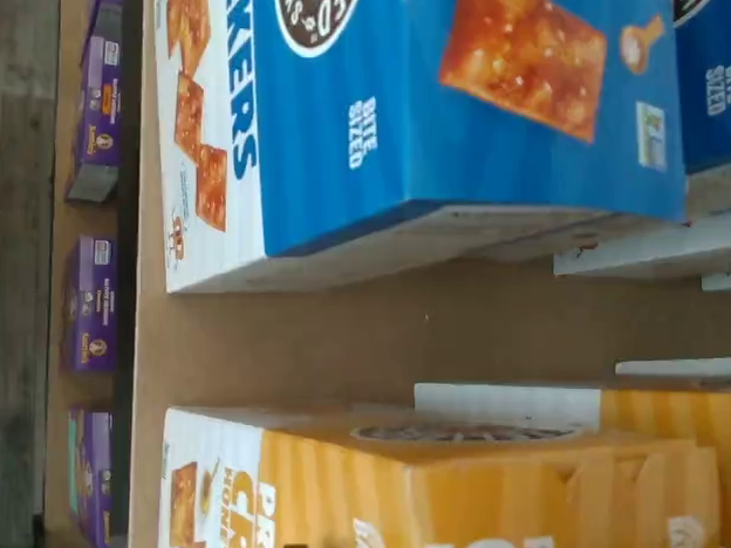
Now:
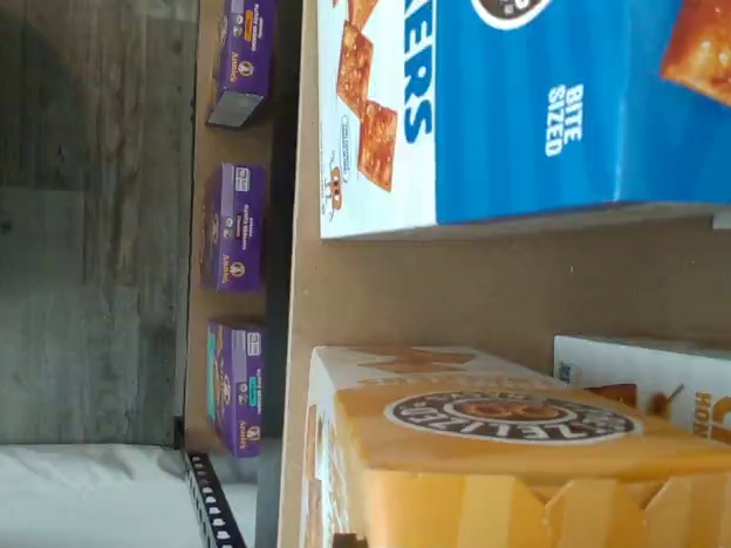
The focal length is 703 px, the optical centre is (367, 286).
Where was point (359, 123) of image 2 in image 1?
[195, 168]
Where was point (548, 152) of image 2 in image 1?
[352, 166]
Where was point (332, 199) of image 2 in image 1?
[175, 250]
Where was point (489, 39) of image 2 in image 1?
[298, 68]
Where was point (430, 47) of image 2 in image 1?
[251, 82]
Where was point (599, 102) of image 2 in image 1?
[389, 111]
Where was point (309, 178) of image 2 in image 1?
[153, 230]
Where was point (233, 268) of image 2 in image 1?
[93, 346]
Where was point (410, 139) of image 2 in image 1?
[239, 175]
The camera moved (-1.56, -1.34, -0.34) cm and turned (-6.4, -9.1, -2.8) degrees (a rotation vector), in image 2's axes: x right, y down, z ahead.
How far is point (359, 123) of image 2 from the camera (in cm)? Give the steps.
In image 1: (195, 168)
Lens distortion: small
With the camera's turn undone = (195, 168) rotated by (6.4, 9.1, 2.8) degrees = (315, 84)
Disparity in x = 315 - 359 = -44 px
Pixels from centre = 315 - 367 = -52 px
Depth = (focal length × move right - pixels from centre × move ahead) / disparity = (703 × (-1.56) - (-52) × (-0.34)) / (-44) = (-1096.68 - 17.68) / (-44) = -1114.36 / (-44) = 25.3 cm
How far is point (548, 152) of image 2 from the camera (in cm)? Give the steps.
In image 1: (352, 166)
Lens distortion: small
With the camera's turn undone = (352, 166) rotated by (6.4, 9.1, 2.8) degrees = (474, 84)
Disparity in x = 474 - 548 = -74 px
Pixels from centre = 474 - 367 = 107 px
Depth = (focal length × move right - pixels from centre × move ahead) / disparity = (703 × (-1.56) - 107 × (-0.34)) / (-74) = (-1096.68 - (-36.38)) / (-74) = -1060.3 / (-74) = 14.3 cm
